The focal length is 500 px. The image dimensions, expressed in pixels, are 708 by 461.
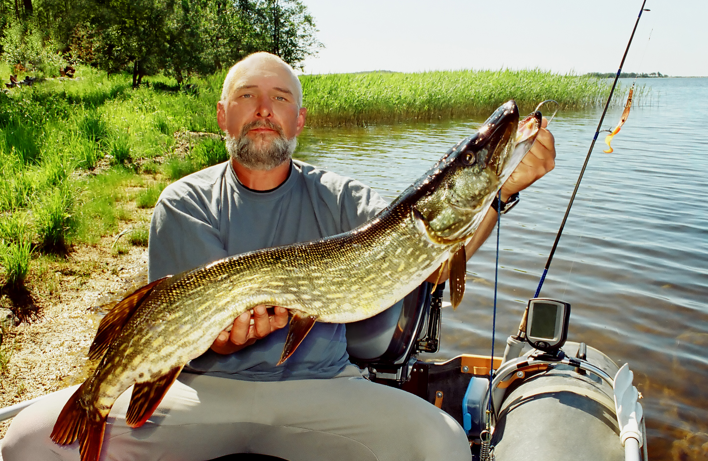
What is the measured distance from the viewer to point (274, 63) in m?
2.88

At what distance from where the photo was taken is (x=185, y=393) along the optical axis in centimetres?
230

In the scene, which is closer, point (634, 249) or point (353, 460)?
point (353, 460)

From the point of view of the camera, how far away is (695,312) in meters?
5.12

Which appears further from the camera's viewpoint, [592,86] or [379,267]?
[592,86]

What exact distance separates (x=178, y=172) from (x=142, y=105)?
7990mm

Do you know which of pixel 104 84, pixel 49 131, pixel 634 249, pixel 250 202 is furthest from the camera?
pixel 104 84

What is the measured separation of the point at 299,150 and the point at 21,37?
2385 centimetres

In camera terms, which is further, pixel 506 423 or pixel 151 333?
pixel 506 423

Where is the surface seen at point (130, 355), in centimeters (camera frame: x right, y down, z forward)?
(-83, 47, 186)

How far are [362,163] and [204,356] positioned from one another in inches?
439

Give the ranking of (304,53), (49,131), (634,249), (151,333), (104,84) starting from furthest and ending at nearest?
(304,53), (104,84), (49,131), (634,249), (151,333)

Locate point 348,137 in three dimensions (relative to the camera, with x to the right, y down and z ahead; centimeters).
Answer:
(-21, -333, 1787)

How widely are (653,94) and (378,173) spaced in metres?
31.3

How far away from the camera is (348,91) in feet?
65.8

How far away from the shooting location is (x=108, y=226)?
648 centimetres

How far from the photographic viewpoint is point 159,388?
188 cm

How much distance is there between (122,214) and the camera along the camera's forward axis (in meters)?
6.98

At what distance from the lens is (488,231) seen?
2.32 metres

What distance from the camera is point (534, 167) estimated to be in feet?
6.85

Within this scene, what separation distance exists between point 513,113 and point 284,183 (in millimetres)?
1291

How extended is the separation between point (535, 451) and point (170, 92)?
2364 cm

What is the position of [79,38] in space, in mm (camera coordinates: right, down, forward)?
(-19184, -13430, 34914)
